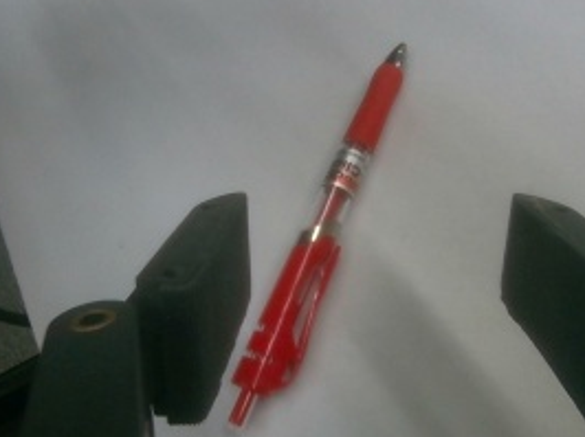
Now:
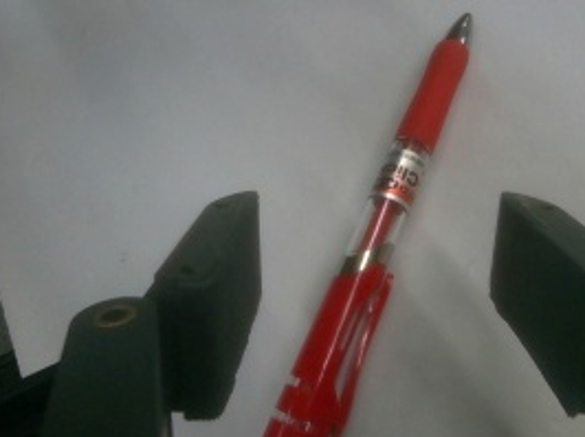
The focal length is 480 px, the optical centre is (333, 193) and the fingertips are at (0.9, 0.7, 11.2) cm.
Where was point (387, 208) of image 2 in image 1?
[335, 194]
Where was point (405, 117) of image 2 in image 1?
[351, 124]
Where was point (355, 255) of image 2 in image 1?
[308, 229]
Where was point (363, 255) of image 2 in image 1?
[315, 229]
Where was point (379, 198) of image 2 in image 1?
[328, 186]
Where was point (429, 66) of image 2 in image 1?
[371, 84]
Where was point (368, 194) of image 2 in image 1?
[319, 184]
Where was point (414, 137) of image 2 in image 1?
[358, 139]
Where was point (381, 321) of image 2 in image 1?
[331, 286]
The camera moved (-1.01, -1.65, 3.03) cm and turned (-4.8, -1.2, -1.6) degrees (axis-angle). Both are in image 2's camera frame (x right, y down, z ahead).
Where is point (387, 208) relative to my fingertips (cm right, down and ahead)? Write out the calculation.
In image 1: (335, 194)
Lens distortion: small
Without the rotation = (335, 194) rotated by (4.8, 1.2, 1.6) degrees = (346, 154)
Shift in y = 154 - 208 = -54 px
Pixels from centre = 154 - 193 = -39 px
Depth = (focal length × move down - pixels from centre × move ahead) / shift = (480 × (-1.65) - (-39) × 3.03) / (-54) = (-792 - (-118.17)) / (-54) = -673.83 / (-54) = 12.5 cm
Right of the camera = (x - centre x) × depth / focal length = (387 - 333) × 12.5 / 480 = 1.4 cm
Down from the camera = (y - centre y) × depth / focal length = (208 - 193) × 12.5 / 480 = 0.4 cm
From the fingertips = (right, down, depth) - fingertips = (1.4, 0.4, 12.5) - (0.9, 0.7, 11.2) = (0.5, -0.3, 1.3) cm
Is that point where the fingertips would close? maybe
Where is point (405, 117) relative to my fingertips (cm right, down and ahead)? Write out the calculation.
In image 1: (351, 124)
Lens distortion: small
Without the rotation = (351, 124) rotated by (4.8, 1.2, 1.6) degrees = (364, 83)
Shift in x = 364 - 405 = -41 px
Pixels from centre = 364 - 333 = 31 px
Depth = (focal length × move right - pixels from centre × move ahead) / shift = (480 × (-1.01) - 31 × 3.03) / (-41) = (-484.8 - 93.93) / (-41) = -578.73 / (-41) = 14.1 cm
Right of the camera = (x - centre x) × depth / focal length = (405 - 333) × 14.1 / 480 = 2.1 cm
Down from the camera = (y - centre y) × depth / focal length = (117 - 193) × 14.1 / 480 = -2.2 cm
From the fingertips = (right, down, depth) - fingertips = (2.1, -2.2, 14.1) - (0.9, 0.7, 11.2) = (1.2, -2.9, 2.9) cm
Is that point where the fingertips would close? no
